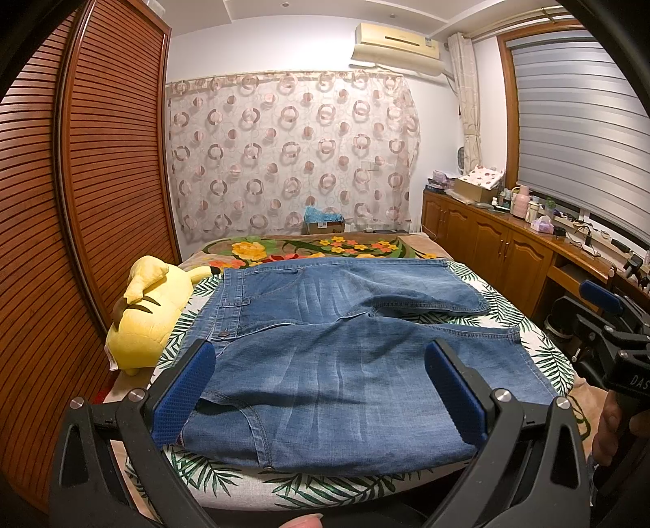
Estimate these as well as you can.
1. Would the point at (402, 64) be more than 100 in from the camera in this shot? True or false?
false
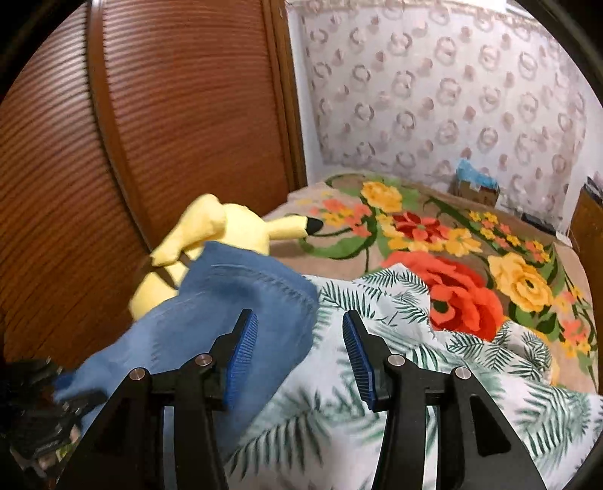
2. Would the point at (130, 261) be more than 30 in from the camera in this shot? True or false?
false
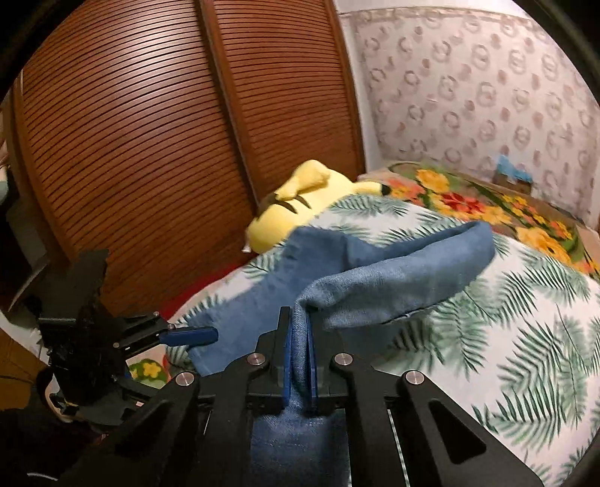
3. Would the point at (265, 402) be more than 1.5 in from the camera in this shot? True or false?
true
